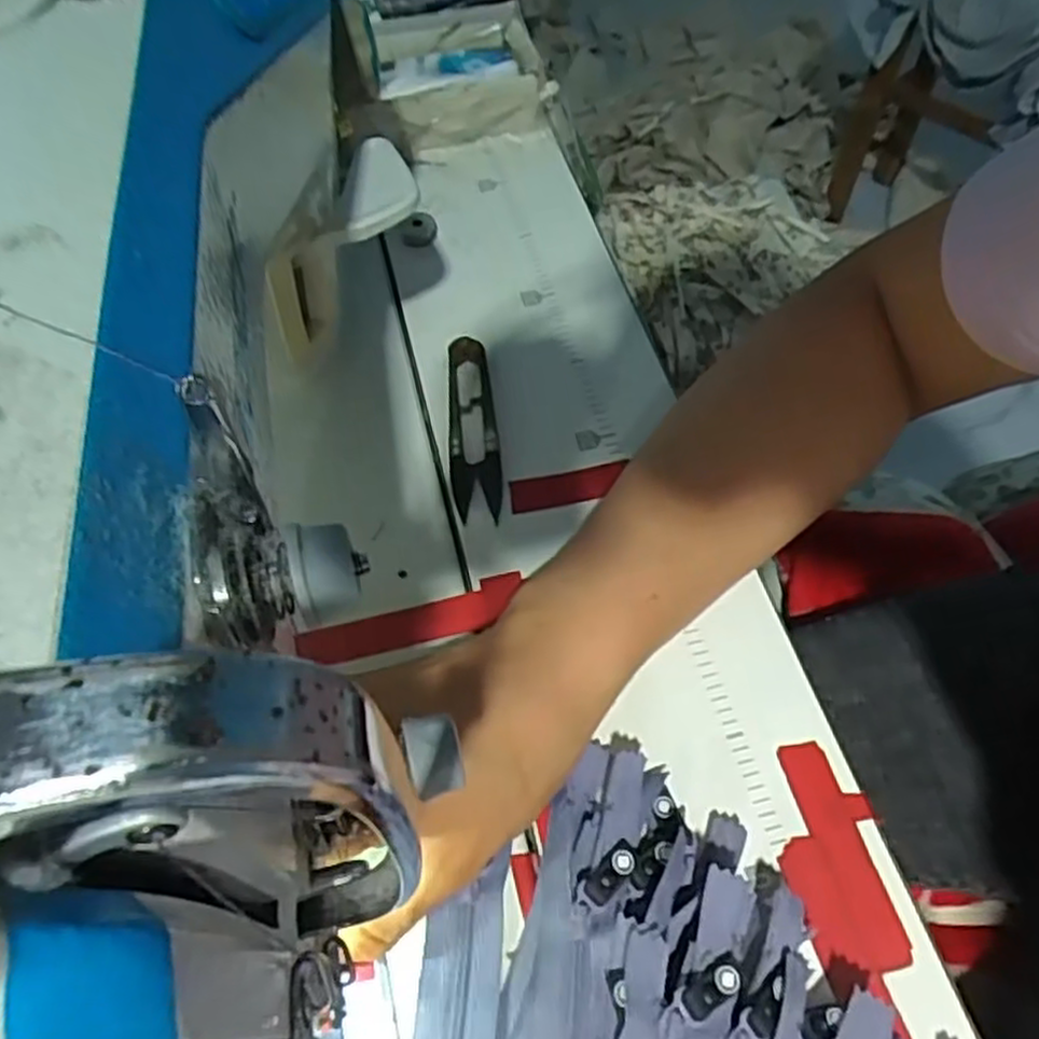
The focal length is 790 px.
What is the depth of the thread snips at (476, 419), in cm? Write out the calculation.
Edges: (466, 336), (465, 524)
Real size: about 8.8 cm
Apparent size = sqrt((466 - 465)^2 + (524 - 336)^2) = 188 px
Distance = focal length * real size / apparent size = 790 * 8.8 / 188 = 37.0 cm
